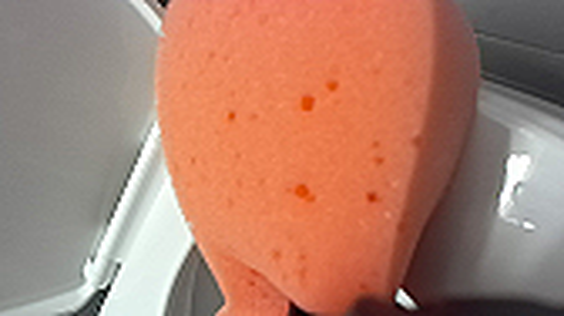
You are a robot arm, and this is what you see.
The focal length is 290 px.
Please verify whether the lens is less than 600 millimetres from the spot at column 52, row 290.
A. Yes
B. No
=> A
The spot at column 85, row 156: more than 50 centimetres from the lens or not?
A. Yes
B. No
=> B
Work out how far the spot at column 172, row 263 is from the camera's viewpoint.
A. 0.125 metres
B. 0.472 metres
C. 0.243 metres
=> C
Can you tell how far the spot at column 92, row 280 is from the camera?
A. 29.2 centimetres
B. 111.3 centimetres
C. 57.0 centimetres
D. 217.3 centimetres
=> A
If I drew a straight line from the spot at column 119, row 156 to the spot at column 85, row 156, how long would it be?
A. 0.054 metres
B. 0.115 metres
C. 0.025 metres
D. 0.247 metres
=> C
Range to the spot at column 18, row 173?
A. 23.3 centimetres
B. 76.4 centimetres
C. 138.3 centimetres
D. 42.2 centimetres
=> A
